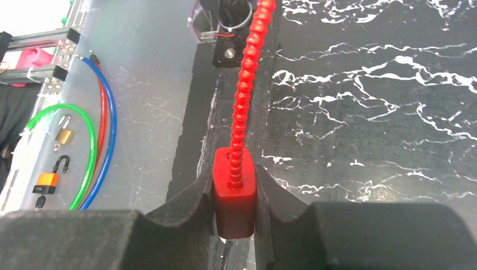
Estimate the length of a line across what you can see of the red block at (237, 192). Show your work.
Real size ≈ 1.7 cm
Edge pixels: (215, 194), (256, 191)
Size in the image = √((256 − 215)² + (194 − 191)²) = 41 px
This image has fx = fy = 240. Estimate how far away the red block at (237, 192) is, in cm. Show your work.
Depth = focal length × real size / size in the image = 240 × 1.7 / 41 = 10.0 cm
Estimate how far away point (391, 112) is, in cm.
32.3
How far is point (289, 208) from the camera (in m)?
0.078
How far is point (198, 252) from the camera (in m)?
0.073
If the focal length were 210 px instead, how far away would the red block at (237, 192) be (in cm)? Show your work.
Depth = focal length × real size / size in the image = 210 × 1.7 / 41 = 8.7 cm
